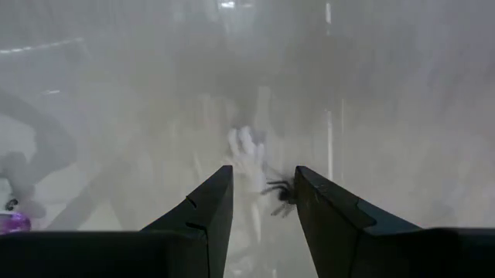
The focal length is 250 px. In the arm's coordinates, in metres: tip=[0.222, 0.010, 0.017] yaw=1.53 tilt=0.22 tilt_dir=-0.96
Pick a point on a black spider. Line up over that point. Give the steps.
Black spider: pixel (280, 195)
Where the gripper would land: (275, 151)
Gap right in the image ≈ 0.004 m
Gap up in the image ≈ -0.032 m
Image right, in the arm's axes = (cos(yaw), sin(yaw)) = (cos(1.53), sin(1.53)) = (0.041, 0.999)
Image up, in the arm's axes = (-sin(yaw), cos(yaw)) = (-0.999, 0.041)
Move = gap right × image right + gap up × image up = 0.004 × (0.041, 0.999) + (-0.032) × (-0.999, 0.041) = (0.032, 0.003) m
Goal = tip + move = (0.222, 0.010) + (0.032, 0.003) = (0.254, 0.013) m
Distance to move = √(0.032² + 0.003²) = 0.032 m
Lined up before the move (within 0.02 m)? 0.032 ≥ 0.02, so no
